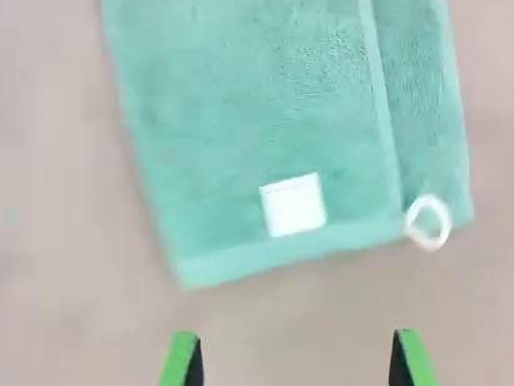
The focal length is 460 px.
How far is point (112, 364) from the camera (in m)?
0.308
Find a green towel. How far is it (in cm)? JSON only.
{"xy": [283, 54], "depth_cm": 24.6}
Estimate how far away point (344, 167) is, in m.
0.268
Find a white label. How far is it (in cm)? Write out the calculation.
Location: (292, 202)
Edges: (265, 211), (322, 199)
Size in the image = sqrt((322 - 265)^2 + (211 - 199)^2) = 58 px
True size: about 3.6 cm
Distance from the camera = focal length * true size / size in the image = 460 * 3.6 / 58 = 28.6 cm
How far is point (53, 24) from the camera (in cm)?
23.3
